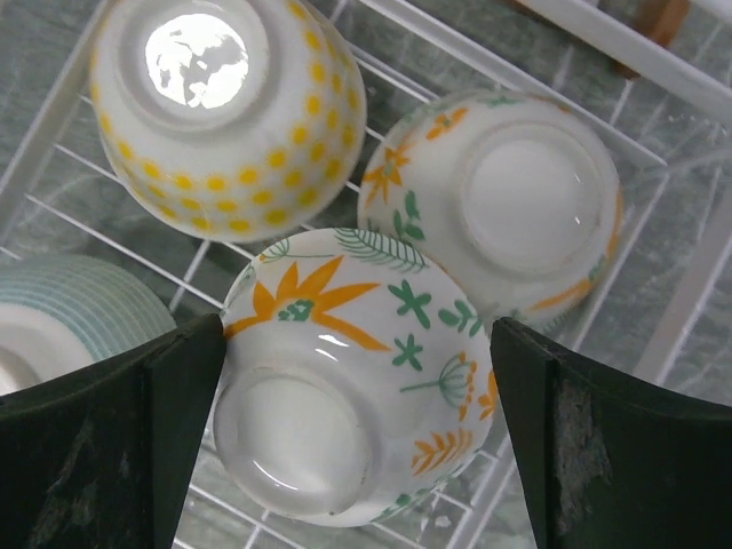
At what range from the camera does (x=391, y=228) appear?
7.10 inches

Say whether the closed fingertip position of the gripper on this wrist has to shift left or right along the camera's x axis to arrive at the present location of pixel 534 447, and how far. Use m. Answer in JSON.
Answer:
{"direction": "right", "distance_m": 0.043}

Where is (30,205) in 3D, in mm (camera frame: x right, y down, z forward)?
(-192, -37, 248)

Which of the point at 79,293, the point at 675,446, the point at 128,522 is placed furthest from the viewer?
the point at 79,293

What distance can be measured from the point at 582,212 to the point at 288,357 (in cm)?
11.6

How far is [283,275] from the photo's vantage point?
0.450ft

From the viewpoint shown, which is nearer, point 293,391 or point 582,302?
point 293,391

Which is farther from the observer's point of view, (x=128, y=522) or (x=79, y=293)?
(x=79, y=293)

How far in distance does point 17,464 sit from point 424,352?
0.091m

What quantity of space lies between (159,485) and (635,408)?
101 mm

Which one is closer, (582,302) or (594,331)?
(582,302)

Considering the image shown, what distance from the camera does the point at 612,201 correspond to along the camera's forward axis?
0.555 ft

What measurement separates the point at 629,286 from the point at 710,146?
0.321 feet

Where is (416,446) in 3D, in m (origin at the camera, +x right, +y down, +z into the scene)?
(0.012, 0.050, 0.128)

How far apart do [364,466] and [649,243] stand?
0.229 meters

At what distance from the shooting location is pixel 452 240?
0.537 ft

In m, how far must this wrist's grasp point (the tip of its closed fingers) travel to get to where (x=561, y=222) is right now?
0.079

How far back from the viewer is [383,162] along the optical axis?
19.7cm

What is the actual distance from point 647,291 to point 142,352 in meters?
0.268

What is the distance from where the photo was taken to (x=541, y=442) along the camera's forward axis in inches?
4.21

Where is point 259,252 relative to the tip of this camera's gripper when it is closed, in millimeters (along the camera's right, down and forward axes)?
(-62, -27, 102)

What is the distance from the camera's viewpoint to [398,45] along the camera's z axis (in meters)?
0.255

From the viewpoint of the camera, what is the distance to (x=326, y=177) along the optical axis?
19.0 centimetres

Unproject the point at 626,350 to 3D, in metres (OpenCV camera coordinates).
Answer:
(0.148, 0.047, 0.263)

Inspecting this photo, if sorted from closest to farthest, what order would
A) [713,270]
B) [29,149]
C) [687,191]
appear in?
[713,270] → [29,149] → [687,191]

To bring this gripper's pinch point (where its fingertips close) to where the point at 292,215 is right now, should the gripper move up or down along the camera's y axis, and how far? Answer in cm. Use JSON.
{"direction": "up", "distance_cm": 4.1}

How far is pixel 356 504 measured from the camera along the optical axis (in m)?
0.128
